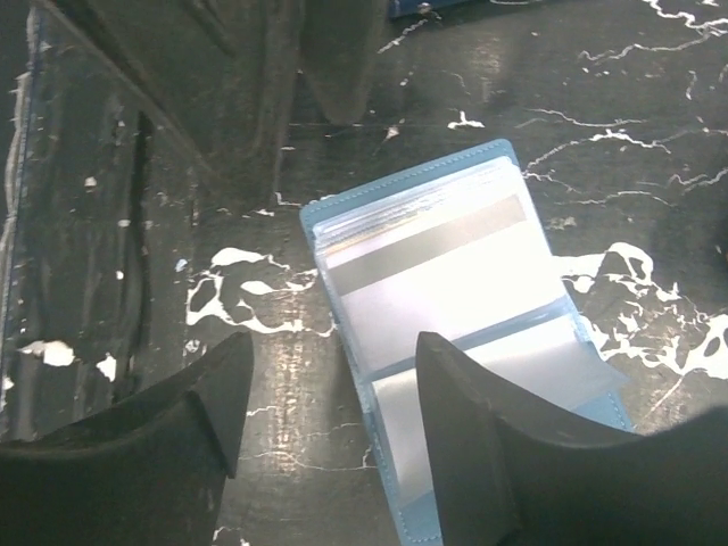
Please report the distance between the lens and the point at (180, 253). (Unit: millimeters) Just the number.
244
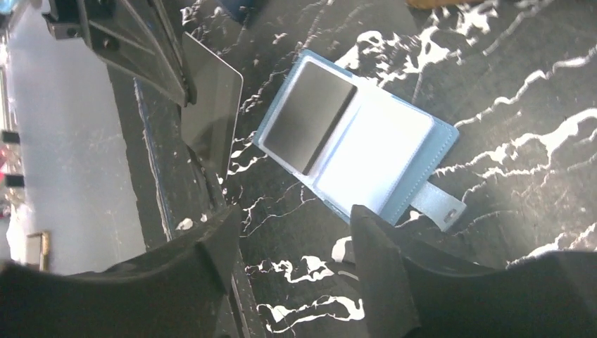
Please report the distance between the lens and the point at (498, 151). (Unit: millimeters) Just the number.
202
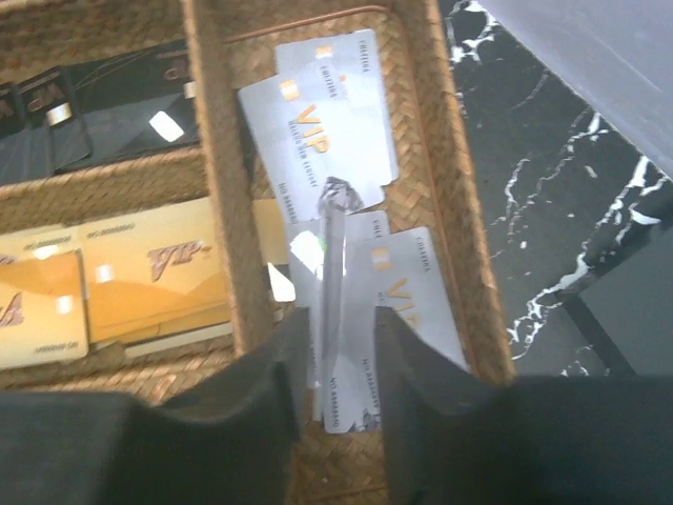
Please report the distance between the lens and the point at (545, 295). (Unit: millimeters) Just the number.
234
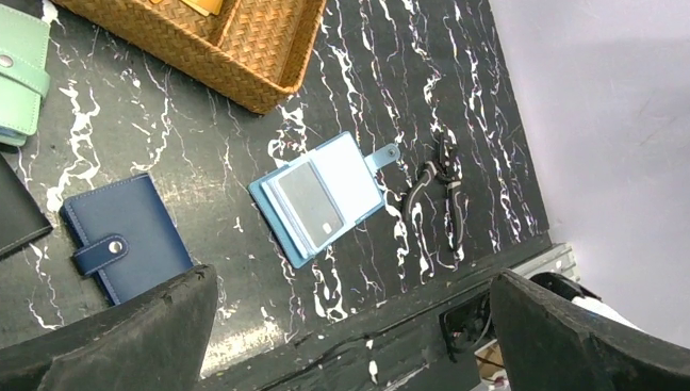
Please report the distance between the lens and the navy wallet near (124, 237). (Unit: millimeters) Just the number.
383
